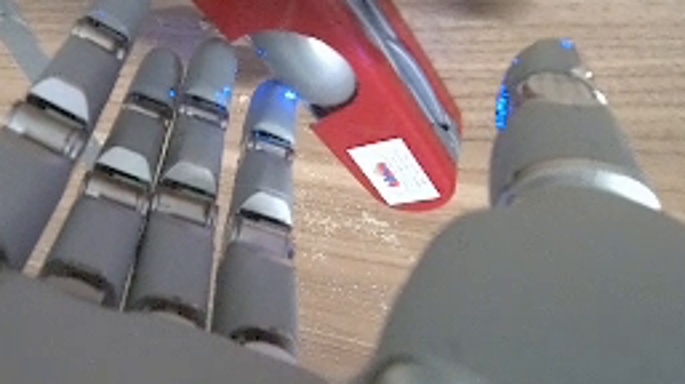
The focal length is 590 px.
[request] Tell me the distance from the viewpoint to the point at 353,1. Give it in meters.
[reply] About 0.148 m.
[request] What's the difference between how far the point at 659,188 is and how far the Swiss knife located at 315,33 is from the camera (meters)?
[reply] About 0.068 m.
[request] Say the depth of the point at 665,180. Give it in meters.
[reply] About 0.209 m.
